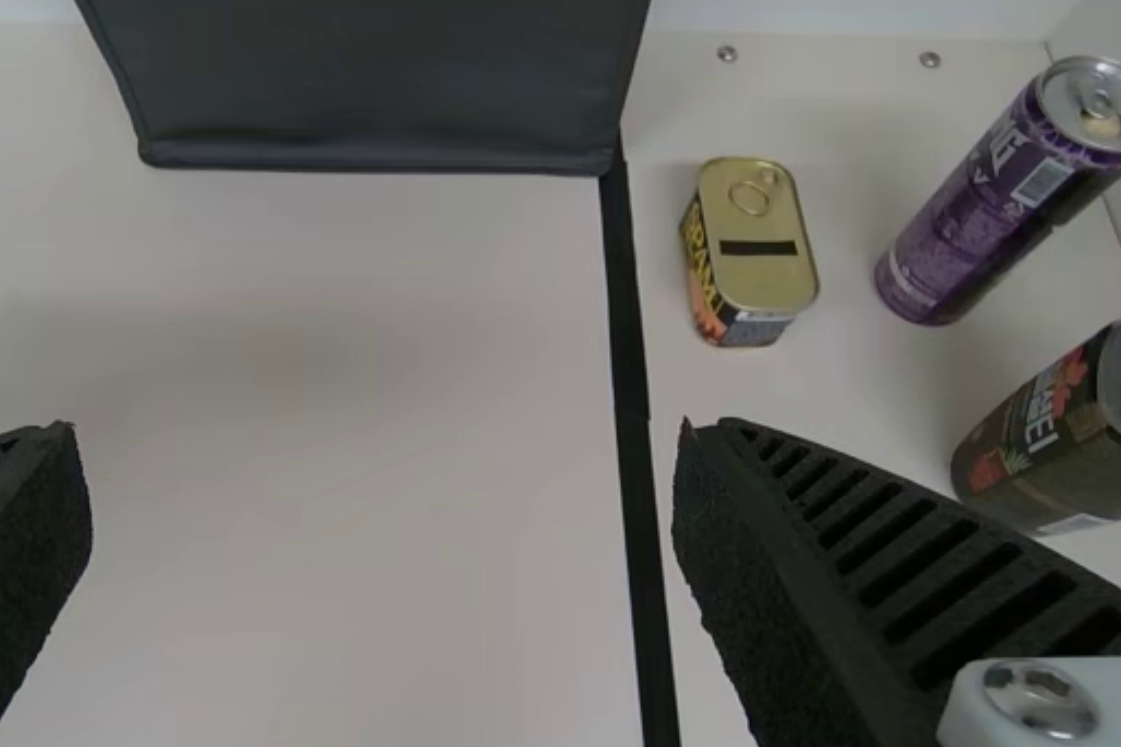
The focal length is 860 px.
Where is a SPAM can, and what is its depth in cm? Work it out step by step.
Location: (754, 280)
Edges: (732, 158), (763, 344)
Size in the image = √((763 - 732)² + (344 - 158)²) = 189 px
True size ≈ 10.8 cm
Depth = focal length · true size / size in the image = 860 · 10.8 / 189 = 49.1 cm
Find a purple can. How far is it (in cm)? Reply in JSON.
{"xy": [1065, 140], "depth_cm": 36.9}
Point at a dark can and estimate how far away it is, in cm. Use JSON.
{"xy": [1049, 466], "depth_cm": 38.0}
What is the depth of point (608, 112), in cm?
50.3
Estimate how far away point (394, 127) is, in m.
0.52
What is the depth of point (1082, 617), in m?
0.07
